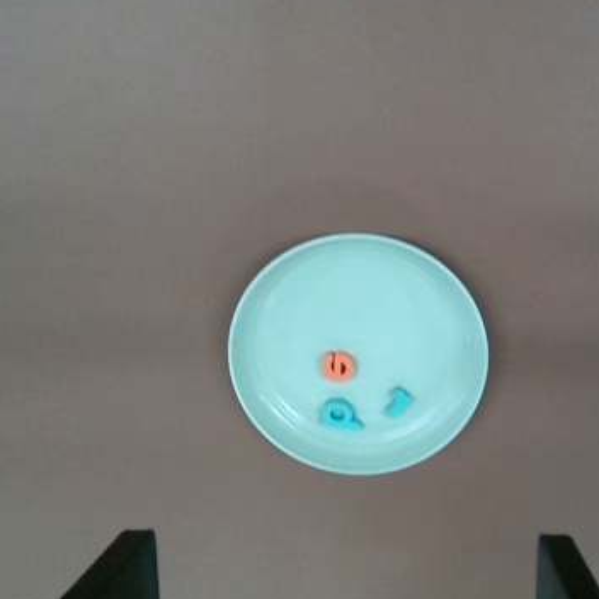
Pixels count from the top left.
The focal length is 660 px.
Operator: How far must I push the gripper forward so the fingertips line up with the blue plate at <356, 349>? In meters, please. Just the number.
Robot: 0.361
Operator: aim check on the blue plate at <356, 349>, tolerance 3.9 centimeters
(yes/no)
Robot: Yes
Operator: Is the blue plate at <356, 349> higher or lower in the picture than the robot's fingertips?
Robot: Higher
